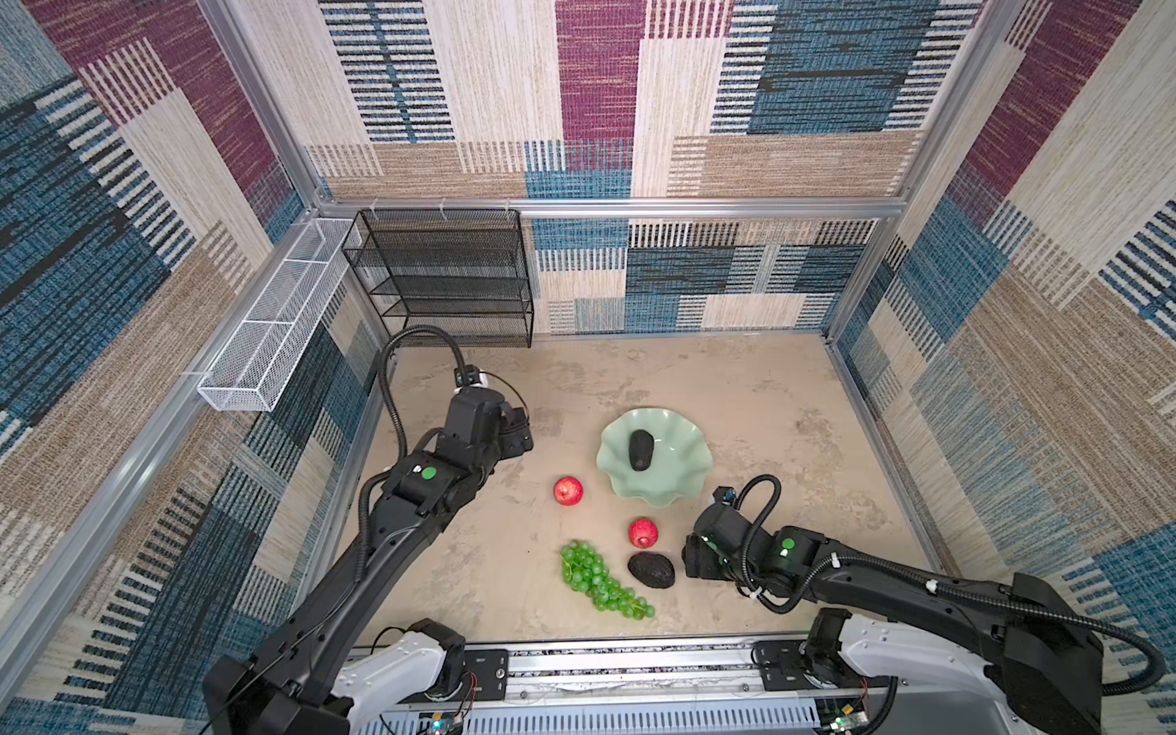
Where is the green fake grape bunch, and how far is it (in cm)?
(584, 570), 81.3 cm
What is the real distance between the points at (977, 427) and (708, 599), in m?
0.56
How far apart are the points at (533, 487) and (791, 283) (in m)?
0.80
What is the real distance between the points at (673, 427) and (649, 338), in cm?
34.1
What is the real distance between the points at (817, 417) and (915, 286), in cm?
33.3
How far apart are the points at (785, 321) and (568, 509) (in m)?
0.78
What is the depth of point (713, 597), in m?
0.82
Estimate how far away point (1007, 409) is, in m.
0.75
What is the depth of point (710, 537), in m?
0.65
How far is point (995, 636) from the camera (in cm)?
43.3
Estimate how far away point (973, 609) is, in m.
0.45
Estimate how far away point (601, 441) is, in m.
0.96
